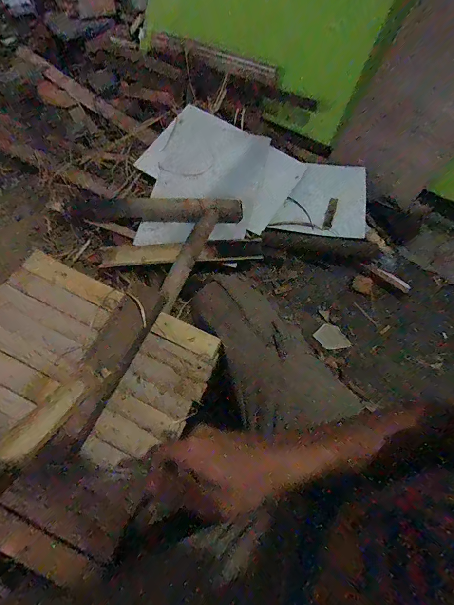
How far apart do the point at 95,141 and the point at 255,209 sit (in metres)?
0.701

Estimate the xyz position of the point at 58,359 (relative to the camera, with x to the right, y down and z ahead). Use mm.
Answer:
(-267, 90, 491)

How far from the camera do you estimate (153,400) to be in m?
0.467

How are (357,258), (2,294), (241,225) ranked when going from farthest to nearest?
(241,225) > (357,258) > (2,294)

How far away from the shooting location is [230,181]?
103.6 centimetres

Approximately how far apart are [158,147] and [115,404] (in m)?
0.899

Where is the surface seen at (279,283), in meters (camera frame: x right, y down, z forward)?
(0.166, -0.059, 0.983)

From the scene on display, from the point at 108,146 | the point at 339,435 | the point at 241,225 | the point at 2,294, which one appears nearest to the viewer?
the point at 339,435

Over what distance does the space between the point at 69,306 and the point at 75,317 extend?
0.022 m

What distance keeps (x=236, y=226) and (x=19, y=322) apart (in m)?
0.671

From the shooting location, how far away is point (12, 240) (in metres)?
1.027

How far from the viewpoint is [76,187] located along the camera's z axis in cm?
110.0

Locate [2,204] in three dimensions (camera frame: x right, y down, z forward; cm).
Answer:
(-74.9, -32.8, 103.8)

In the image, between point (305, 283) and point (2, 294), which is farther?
point (305, 283)

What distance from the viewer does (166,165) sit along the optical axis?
1.044 m

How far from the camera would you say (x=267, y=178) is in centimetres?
102.2

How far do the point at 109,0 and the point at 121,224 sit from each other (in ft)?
3.171

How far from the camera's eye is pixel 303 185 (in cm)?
104.5

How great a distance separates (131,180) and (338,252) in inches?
28.84

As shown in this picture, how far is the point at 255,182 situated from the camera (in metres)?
1.020

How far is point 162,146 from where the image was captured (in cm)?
104.7

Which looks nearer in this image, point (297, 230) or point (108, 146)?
point (297, 230)
